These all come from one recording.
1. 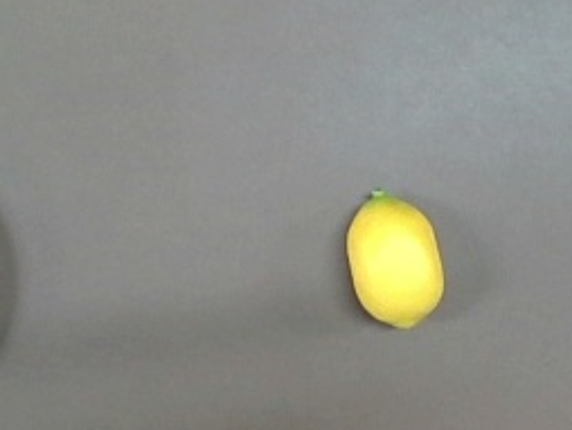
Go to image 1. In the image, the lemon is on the right.
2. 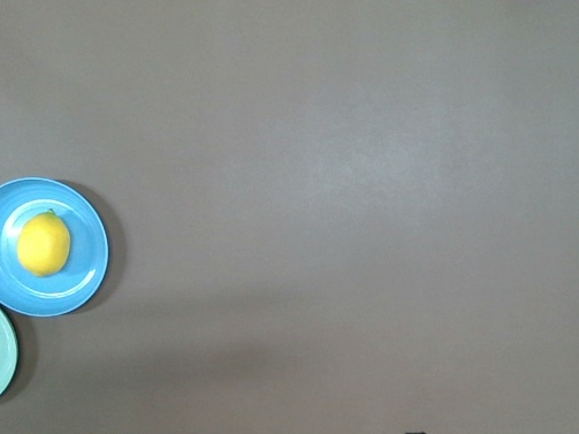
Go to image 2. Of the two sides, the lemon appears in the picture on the left.
